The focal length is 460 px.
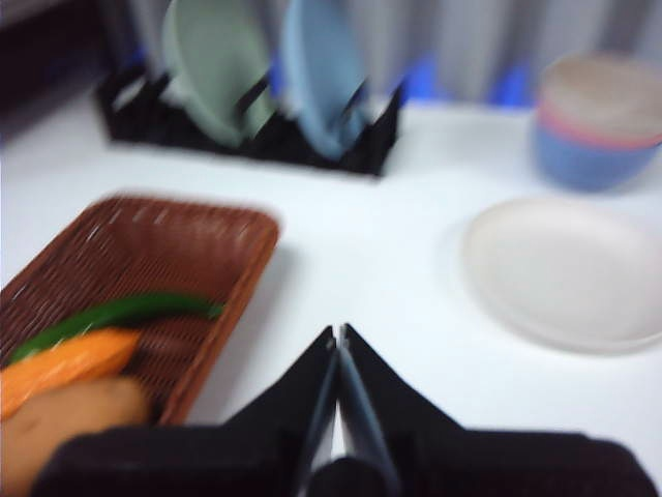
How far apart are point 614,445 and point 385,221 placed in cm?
48.8

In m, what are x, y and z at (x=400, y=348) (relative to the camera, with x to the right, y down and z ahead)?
(0.053, 0.087, 0.400)

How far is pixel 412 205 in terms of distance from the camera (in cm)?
56.3

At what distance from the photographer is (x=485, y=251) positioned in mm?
480

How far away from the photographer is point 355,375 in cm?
9.9

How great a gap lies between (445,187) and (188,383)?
15.98 inches

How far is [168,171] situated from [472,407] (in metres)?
0.49

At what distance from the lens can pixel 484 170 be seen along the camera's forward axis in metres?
0.62

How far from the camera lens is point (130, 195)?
46.2cm

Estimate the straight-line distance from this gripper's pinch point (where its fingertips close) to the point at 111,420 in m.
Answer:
0.23

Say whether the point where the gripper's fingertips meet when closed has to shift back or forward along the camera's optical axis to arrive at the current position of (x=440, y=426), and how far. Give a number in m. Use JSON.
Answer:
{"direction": "back", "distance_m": 0.045}

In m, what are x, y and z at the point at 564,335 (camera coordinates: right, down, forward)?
(0.180, 0.071, 0.376)

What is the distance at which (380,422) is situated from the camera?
81 mm

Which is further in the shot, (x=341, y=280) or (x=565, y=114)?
(x=565, y=114)

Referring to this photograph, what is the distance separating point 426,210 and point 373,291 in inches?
5.90

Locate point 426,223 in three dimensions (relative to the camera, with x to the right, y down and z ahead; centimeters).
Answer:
(10.0, -2.8, 53.5)

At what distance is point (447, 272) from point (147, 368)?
288mm

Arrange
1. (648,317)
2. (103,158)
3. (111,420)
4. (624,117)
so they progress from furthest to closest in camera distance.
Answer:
(103,158) → (624,117) → (648,317) → (111,420)

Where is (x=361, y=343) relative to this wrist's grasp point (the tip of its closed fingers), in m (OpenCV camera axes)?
(0.005, -0.005, -0.006)

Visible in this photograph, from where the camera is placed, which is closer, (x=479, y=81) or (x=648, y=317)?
(x=648, y=317)

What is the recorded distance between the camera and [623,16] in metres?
0.64

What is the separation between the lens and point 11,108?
2.575 feet

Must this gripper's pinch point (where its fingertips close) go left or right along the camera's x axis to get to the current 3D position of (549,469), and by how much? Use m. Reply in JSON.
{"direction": "right", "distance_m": 0.023}

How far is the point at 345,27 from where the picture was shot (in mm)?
647

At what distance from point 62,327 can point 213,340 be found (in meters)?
0.13

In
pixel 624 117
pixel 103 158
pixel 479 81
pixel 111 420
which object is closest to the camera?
pixel 111 420
